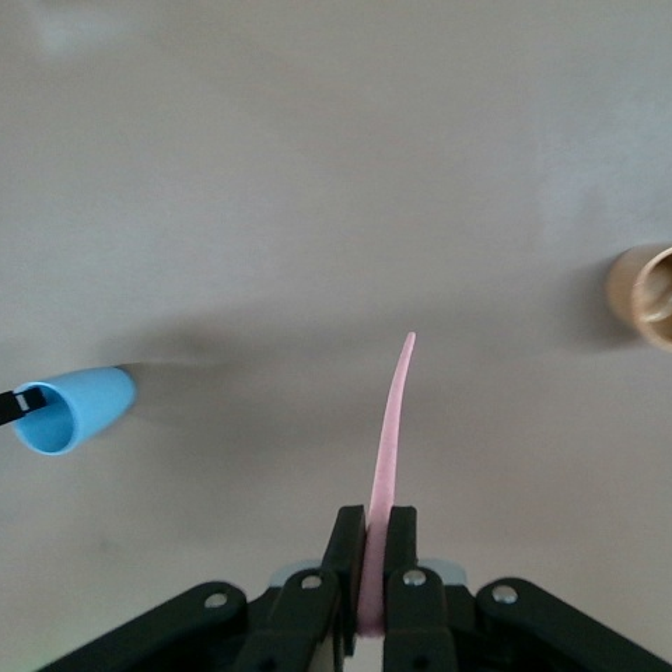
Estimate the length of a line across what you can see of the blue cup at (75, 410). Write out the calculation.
True span: about 6.9 cm
Opposite edges: (67, 374), (83, 441)
Span in pixels = sqrt((83 - 67)^2 + (441 - 374)^2) = 69 px
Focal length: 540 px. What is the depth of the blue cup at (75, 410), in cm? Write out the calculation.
Distance = focal length * true span / span in pixels = 540 * 6.9 / 69 = 54.0 cm
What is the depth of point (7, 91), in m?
0.591
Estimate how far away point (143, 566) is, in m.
0.673
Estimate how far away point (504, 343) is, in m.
0.543
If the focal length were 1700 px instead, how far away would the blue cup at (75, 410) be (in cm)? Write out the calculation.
Distance = focal length * true span / span in pixels = 1700 * 6.9 / 69 = 170.0 cm
